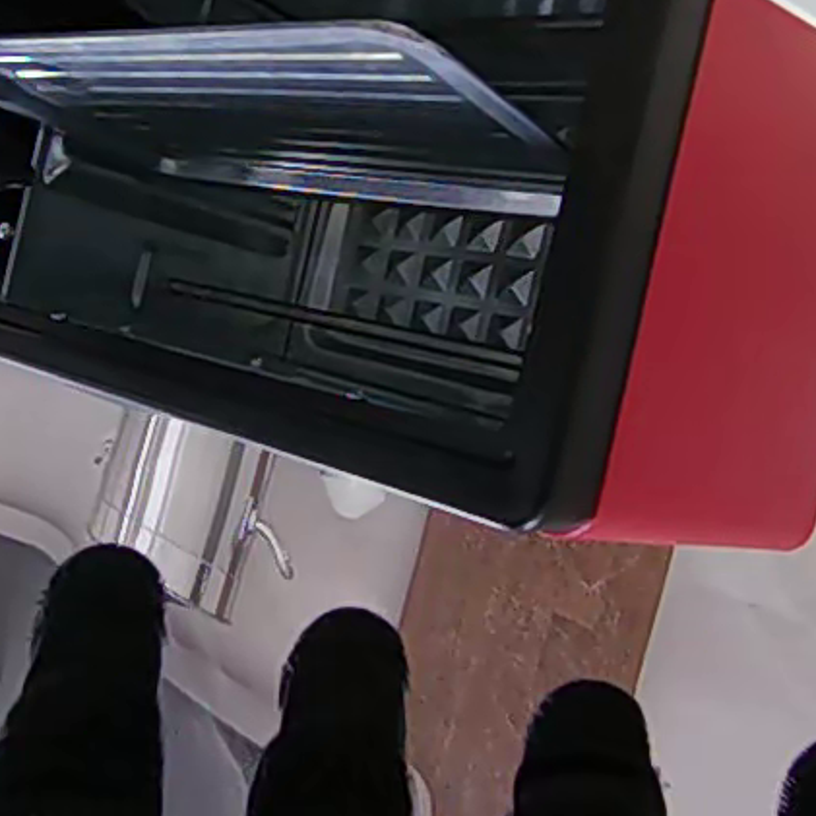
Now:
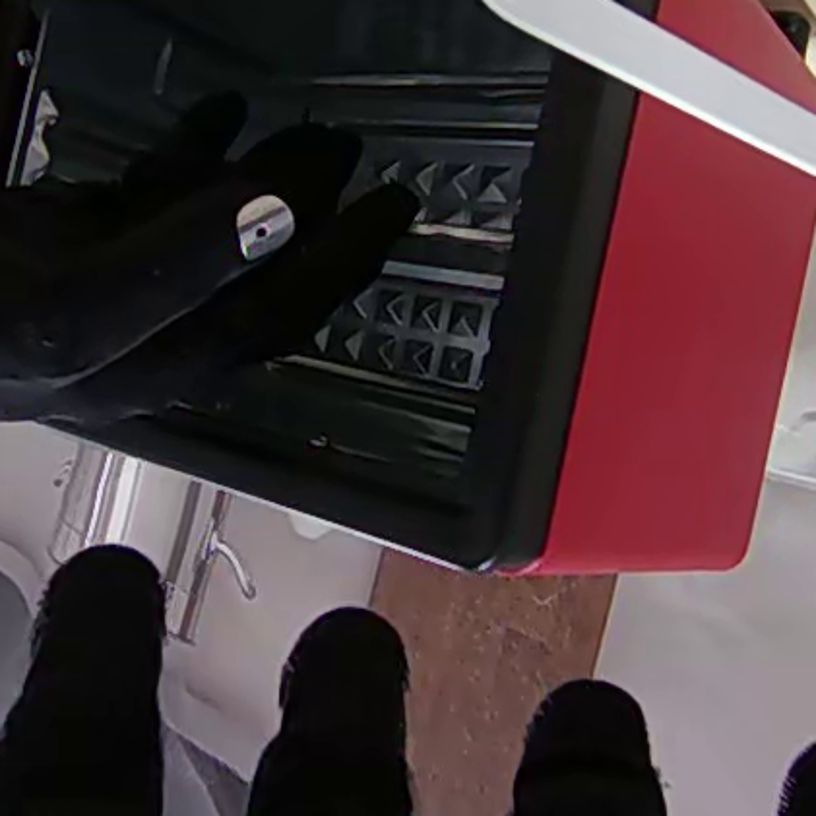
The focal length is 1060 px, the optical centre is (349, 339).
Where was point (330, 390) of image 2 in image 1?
[370, 357]
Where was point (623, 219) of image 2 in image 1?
[689, 149]
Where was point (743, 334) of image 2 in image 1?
[814, 291]
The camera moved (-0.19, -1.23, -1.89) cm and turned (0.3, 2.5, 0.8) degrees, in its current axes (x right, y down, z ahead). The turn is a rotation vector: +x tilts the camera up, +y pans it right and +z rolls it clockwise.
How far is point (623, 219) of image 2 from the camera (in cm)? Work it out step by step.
In image 1: (689, 149)
Lens distortion: small
Corrected for the turn = (689, 149) rotated by (-0.3, -2.5, -0.8) degrees = (636, 153)
Shift in y = 153 - 219 = -66 px
Pixels from centre = 153 - 339 = -186 px
Depth = (focal length * move down - pixels from centre * move ahead) / shift = (1060 * (-1.23) - (-186) * (-1.89)) / (-66) = (-1303.8 - 351.54) / (-66) = -1655.34 / (-66) = 25.1 cm
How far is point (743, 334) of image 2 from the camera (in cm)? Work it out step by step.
In image 1: (814, 291)
Lens distortion: small
Corrected for the turn = (814, 291) rotated by (-0.3, -2.5, -0.8) degrees = (759, 291)
Shift in y = 291 - 334 = -43 px
Pixels from centre = 291 - 339 = -48 px
Depth = (focal length * move down - pixels from centre * move ahead) / shift = (1060 * (-1.23) - (-48) * (-1.89)) / (-43) = (-1303.8 - 90.72) / (-43) = -1394.52 / (-43) = 32.4 cm
